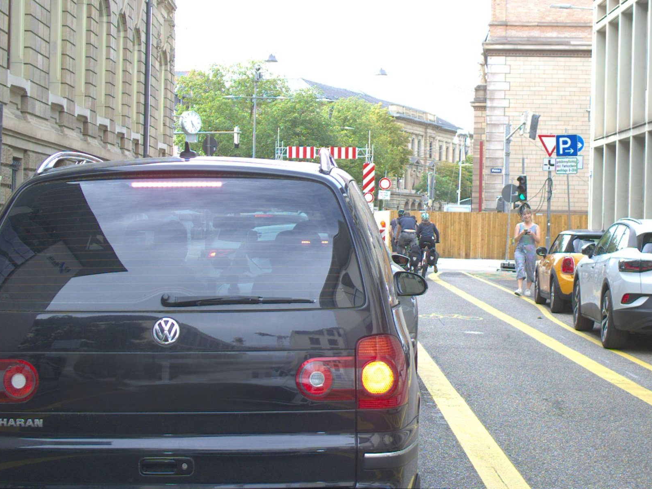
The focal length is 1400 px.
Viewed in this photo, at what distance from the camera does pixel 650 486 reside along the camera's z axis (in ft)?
26.8

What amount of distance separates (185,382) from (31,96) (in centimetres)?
2471

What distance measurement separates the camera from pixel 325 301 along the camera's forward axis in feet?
15.8

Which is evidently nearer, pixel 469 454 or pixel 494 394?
pixel 469 454

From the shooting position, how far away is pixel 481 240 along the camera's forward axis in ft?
195

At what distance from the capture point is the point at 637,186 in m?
40.7

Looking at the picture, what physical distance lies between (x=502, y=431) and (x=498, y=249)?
49.6 m

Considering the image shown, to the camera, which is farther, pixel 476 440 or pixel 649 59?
pixel 649 59

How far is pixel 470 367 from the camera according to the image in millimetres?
14368

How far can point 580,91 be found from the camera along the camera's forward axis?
6394cm

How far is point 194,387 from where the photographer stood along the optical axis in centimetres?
475

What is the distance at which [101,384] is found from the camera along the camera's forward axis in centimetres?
472

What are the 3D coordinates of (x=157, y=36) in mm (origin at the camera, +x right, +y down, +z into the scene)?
(-5633, -6895, 46686)

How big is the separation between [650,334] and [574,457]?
812 cm

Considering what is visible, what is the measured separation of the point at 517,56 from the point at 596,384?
52033mm

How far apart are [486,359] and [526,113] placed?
4996cm

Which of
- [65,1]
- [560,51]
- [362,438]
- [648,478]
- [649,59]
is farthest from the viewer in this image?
[560,51]

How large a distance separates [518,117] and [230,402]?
2385 inches

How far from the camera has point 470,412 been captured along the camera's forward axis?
432 inches

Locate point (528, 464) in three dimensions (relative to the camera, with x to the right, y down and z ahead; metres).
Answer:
(1.27, 1.38, 8.77)

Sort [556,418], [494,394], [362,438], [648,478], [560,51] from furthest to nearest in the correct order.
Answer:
[560,51] → [494,394] → [556,418] → [648,478] → [362,438]

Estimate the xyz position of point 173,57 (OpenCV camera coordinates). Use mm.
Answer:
(-5631, -6867, 51522)

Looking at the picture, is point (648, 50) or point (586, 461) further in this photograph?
point (648, 50)
